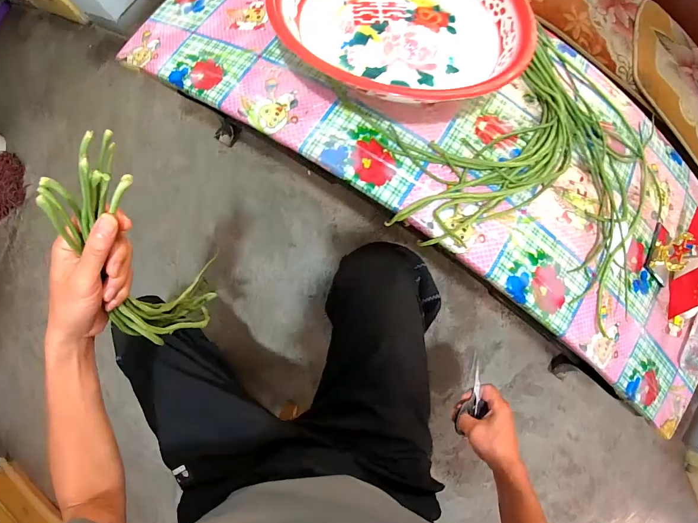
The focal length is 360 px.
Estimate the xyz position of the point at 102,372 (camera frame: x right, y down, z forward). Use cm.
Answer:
(-77.6, 34.4, 91.8)

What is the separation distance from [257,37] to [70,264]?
0.44m

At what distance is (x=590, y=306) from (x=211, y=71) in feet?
2.19

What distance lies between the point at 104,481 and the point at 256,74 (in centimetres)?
57.6

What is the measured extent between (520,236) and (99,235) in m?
0.48

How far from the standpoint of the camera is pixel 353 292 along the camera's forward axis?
1.567 ft

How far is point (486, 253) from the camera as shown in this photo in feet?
1.49

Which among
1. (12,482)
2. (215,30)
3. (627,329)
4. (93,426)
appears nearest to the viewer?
(93,426)

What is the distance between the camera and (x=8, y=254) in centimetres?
94.4

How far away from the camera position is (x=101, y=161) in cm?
23.3

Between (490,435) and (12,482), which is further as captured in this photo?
(12,482)

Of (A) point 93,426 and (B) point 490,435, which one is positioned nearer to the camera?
(A) point 93,426

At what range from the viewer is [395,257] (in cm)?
47.4

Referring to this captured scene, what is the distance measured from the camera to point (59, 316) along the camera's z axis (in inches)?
9.68

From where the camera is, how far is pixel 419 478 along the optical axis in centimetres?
45.0

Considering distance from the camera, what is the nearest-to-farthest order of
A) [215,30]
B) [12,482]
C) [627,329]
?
[627,329] < [215,30] < [12,482]

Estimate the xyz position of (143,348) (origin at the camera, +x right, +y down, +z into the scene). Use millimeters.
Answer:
(-319, 133, 491)

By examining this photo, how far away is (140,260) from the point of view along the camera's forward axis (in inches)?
38.29

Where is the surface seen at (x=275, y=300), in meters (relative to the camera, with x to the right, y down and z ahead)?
(-0.193, 0.104, 0.941)

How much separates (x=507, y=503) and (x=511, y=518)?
0.082 ft

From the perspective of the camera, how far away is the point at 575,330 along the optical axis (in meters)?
0.44

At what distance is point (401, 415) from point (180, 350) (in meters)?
0.35
